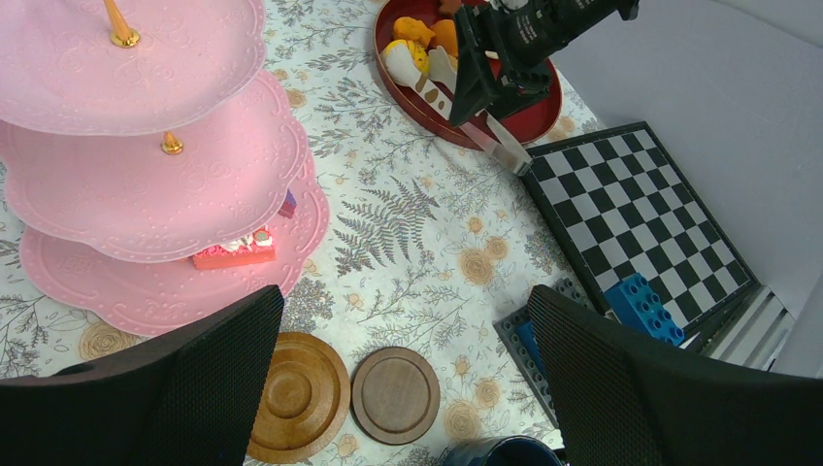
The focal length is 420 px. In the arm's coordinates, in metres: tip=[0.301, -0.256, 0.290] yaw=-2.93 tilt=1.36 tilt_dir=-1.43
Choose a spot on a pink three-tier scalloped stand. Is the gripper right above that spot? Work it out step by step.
Pink three-tier scalloped stand: at (147, 298)
Where the gripper would land: (311, 386)
Offset right in the image ~ -0.148 m
Offset up in the image ~ 0.064 m
Image right, in the arm's axes = (cos(yaw), sin(yaw)) = (cos(-2.93), sin(-2.93)) = (-0.978, -0.210)
Image up, in the arm's axes = (-sin(yaw), cos(yaw)) = (0.210, -0.978)
Move = offset right * image right + offset up * image up = -0.148 * (-0.978, -0.210) + 0.064 * (0.210, -0.978) = (0.158, -0.032) m
Goal = tip + move = (0.301, -0.256) + (0.158, -0.032) = (0.459, -0.288) m
Length of the move = sqrt(0.158**2 + (-0.032)**2) = 0.161 m
Lined up (within 0.02 m)? 0.161 >= 0.02, so no
